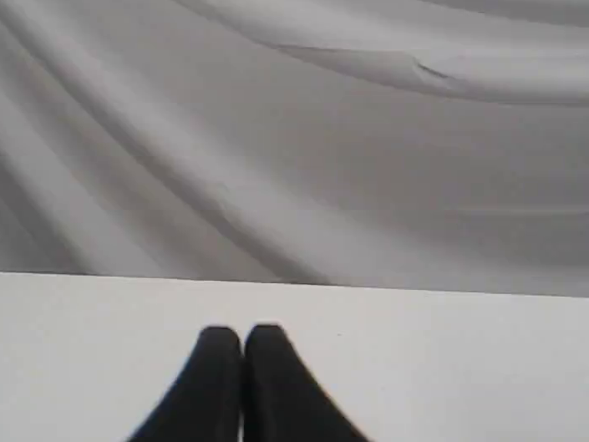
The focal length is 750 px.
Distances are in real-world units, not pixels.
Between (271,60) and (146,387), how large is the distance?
0.695 meters

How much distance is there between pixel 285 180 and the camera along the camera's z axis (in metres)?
1.222

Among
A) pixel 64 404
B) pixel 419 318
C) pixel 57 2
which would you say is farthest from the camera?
pixel 57 2

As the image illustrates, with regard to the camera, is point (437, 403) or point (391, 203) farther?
point (391, 203)

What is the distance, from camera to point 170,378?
0.564 meters

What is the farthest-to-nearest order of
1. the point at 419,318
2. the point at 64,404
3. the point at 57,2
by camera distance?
the point at 57,2 > the point at 419,318 > the point at 64,404

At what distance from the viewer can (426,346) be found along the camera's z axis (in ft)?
2.023

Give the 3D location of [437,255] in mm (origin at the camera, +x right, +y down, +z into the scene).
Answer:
(240, 57, 1299)

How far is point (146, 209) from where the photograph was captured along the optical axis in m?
1.216

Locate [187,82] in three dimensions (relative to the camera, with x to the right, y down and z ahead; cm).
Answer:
(-16.4, -21.3, 114.0)

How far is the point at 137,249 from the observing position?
124.1cm

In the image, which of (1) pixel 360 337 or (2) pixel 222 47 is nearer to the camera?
(1) pixel 360 337

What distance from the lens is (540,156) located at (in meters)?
1.255

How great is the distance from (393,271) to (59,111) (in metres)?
0.611

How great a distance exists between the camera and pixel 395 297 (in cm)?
70.0

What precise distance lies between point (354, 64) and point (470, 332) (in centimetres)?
61.4

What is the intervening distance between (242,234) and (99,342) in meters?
0.654

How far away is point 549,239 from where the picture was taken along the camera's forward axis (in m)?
1.311

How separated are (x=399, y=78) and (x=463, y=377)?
685 mm

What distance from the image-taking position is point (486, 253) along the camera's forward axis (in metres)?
1.308

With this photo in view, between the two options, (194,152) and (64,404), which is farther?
(194,152)

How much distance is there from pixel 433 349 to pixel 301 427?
1.789 ft

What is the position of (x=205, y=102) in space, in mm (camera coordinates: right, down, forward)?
(-138, -184, 1156)
